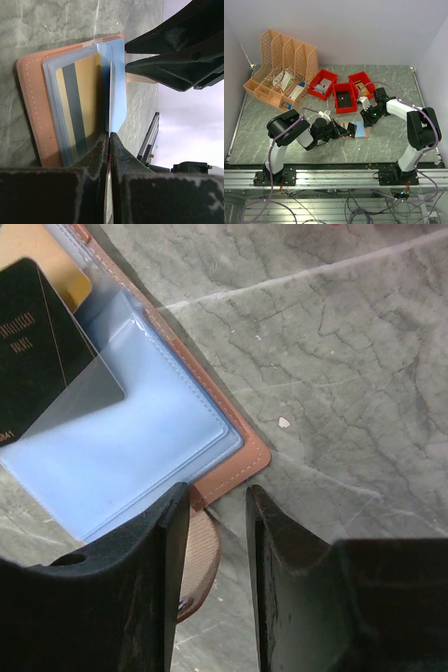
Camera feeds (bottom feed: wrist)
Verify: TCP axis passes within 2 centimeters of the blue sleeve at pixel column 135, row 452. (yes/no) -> no
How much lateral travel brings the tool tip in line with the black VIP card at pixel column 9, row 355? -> 7.6 centimeters to the left.
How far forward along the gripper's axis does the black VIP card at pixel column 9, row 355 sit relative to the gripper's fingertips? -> Around 2.5 centimeters to go.
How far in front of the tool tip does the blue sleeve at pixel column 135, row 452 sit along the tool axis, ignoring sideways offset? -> Approx. 1.0 centimeters.
